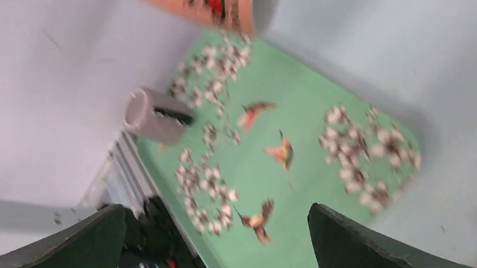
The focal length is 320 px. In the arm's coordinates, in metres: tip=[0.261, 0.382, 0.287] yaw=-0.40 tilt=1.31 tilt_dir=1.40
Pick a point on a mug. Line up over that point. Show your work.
Mug: pixel (238, 4)
Going straight down, the gripper lands at: (381, 251)
Offset right in the image ≈ 0.018 m, after correcting for the viewing angle (in raw pixels, the point is left of the landing spot)
Offset up in the image ≈ 0.111 m
Image right, in the arm's axes = (cos(yaw), sin(yaw)) = (cos(-0.40), sin(-0.40)) = (0.921, -0.389)
Image up, in the arm's axes = (-sin(yaw), cos(yaw)) = (0.389, 0.921)
Move = offset right * image right + offset up * image up = 0.018 * (0.921, -0.389) + 0.111 * (0.389, 0.921) = (0.060, 0.095) m
Goal = tip + move = (0.261, 0.382) + (0.060, 0.095) = (0.321, 0.477) m
Distance to move = sqrt(0.060^2 + 0.095^2) = 0.112 m
Lined up to begin with (within 0.02 m)? 0.112 >= 0.02, so no
